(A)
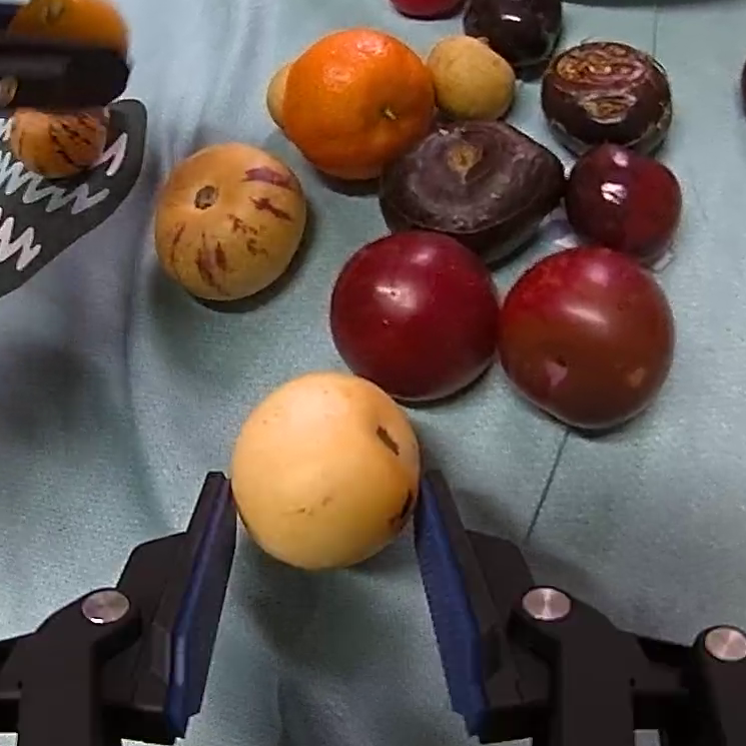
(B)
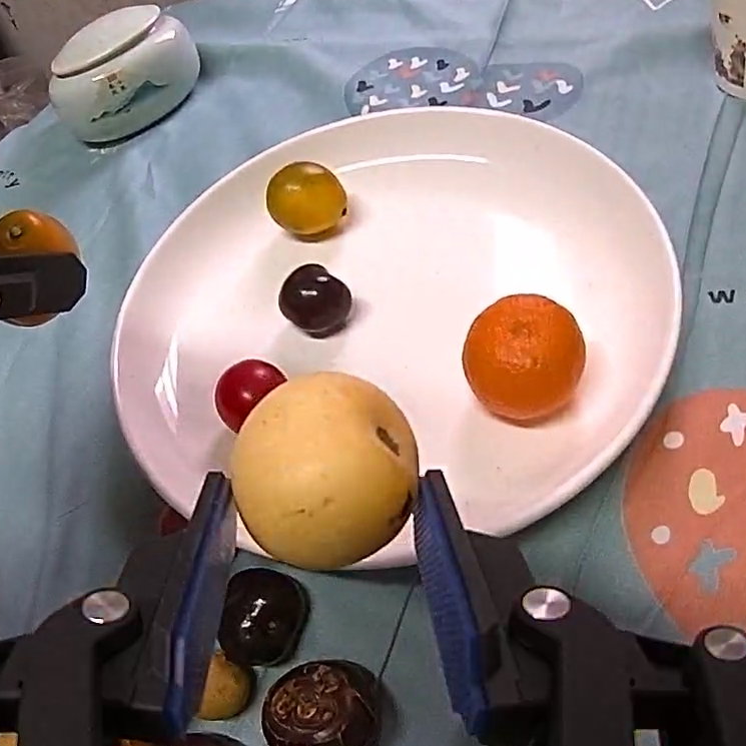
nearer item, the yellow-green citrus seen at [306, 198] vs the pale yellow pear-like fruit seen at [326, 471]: the pale yellow pear-like fruit
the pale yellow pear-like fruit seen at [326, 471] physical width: 3.6 centimetres
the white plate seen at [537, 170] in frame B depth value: 29.2 centimetres
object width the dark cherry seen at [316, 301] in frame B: 3.5 centimetres
